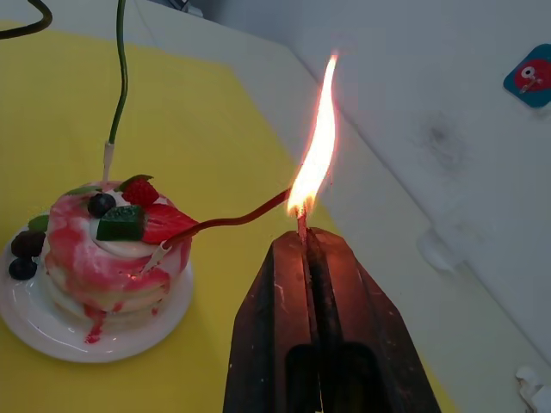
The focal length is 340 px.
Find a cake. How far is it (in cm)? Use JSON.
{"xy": [106, 228], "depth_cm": 17.6}
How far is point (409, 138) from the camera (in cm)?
63.5
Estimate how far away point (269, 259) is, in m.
0.079
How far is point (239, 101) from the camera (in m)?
0.528
